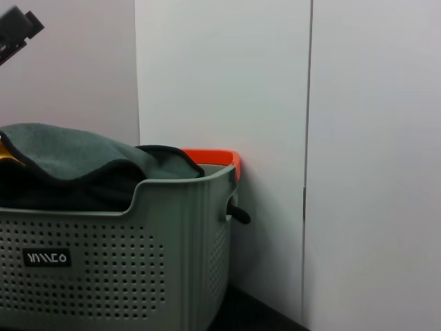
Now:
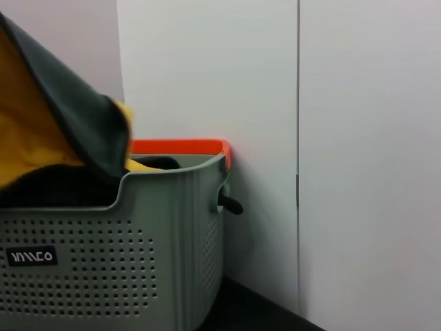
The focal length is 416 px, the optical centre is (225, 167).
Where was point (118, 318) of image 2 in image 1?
[126, 320]
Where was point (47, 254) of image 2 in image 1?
[62, 256]
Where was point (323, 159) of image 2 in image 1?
[330, 174]
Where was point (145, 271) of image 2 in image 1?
[154, 276]
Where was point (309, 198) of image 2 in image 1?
[315, 211]
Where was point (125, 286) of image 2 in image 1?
[134, 290]
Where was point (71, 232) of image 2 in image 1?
[85, 235]
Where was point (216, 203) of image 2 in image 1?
[224, 213]
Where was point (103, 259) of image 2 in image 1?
[114, 263]
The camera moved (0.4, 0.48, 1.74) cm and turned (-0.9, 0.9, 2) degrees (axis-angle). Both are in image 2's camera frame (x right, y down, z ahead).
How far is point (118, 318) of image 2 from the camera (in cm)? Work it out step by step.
In image 1: (126, 320)
Lens distortion: small
Without the rotation = (126, 320) rotated by (0.9, -0.9, -2) degrees = (125, 317)
Parallax in x = 125 - 118 = 7 px, too small to triangulate
Depth: about 45.5 cm
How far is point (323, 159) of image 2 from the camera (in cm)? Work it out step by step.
In image 1: (330, 174)
Lens distortion: small
Without the rotation = (330, 174) rotated by (0.9, -0.9, -2) degrees = (323, 164)
Parallax in y = 164 - 159 = 5 px, too small to triangulate
Depth: about 50.8 cm
